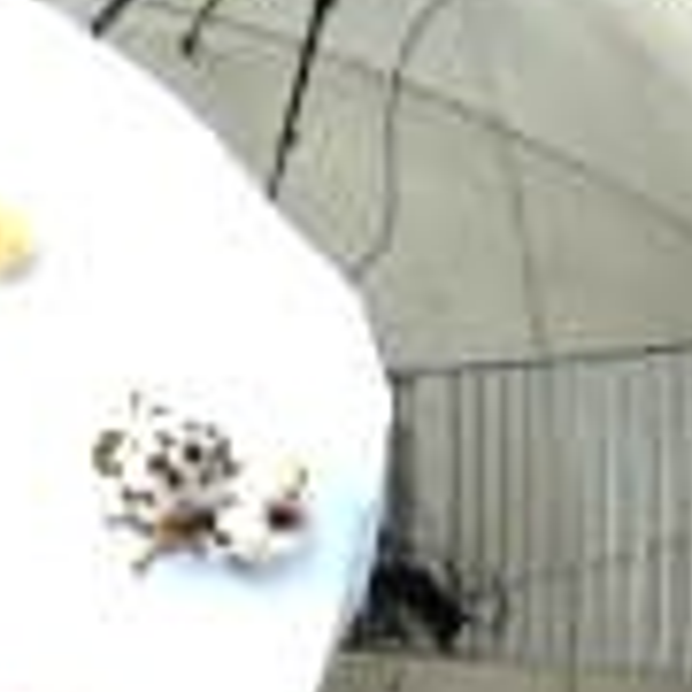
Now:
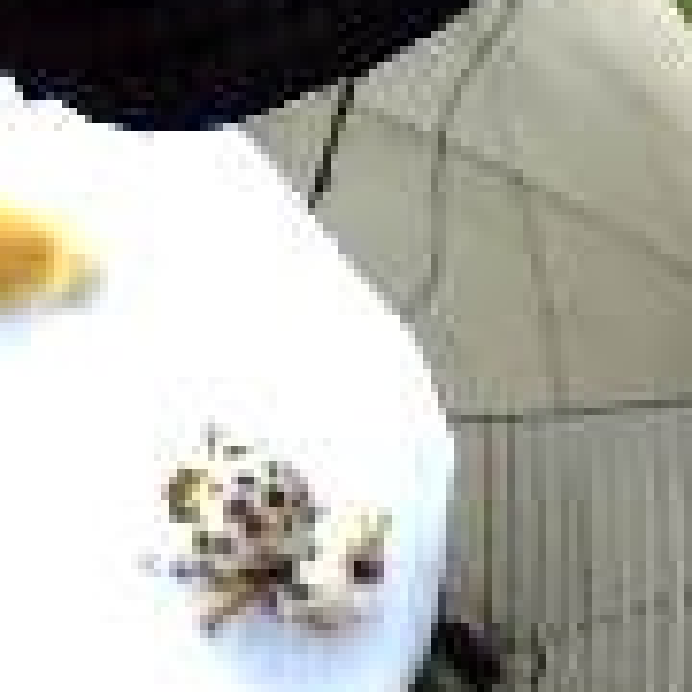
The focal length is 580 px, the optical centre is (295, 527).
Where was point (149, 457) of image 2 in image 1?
[88, 419]
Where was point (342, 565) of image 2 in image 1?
[260, 516]
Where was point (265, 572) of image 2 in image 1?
[189, 522]
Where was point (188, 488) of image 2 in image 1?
[112, 446]
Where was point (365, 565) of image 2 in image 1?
[283, 515]
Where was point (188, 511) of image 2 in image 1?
[114, 467]
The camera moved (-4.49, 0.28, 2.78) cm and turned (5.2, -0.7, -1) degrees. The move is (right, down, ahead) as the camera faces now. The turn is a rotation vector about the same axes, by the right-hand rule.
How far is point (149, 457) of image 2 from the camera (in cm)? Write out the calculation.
Match in image 1: (88, 419)
Lens distortion: too large to triangulate
Estimated depth ≈ 37.7 cm
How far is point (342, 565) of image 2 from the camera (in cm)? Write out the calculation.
Match in image 1: (260, 516)
Lens distortion: small
Without the rotation = (260, 516) rotated by (-5.2, 0.7, 1) degrees = (267, 568)
Parallax in x = 267 − 342 = -75 px
Pixels from centre = 267 − 295 = -28 px
Depth = (focal length × move right − pixels from centre × move ahead) / parallax = (580 × (-4.49) − (-28) × 2.78) / (-75) = (-2604.2 − (-77.84)) / (-75) = -2526.36 / (-75) = 33.7 cm
